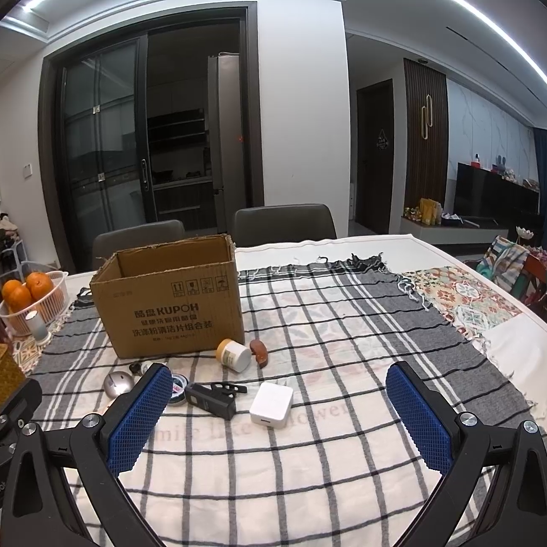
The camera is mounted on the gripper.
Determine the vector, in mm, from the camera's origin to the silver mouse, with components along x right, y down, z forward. (-235, 135, 307)
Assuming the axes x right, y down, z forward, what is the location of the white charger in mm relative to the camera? (-9, 142, 293)
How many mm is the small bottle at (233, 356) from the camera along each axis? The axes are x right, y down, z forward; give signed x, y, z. (-64, 94, 356)
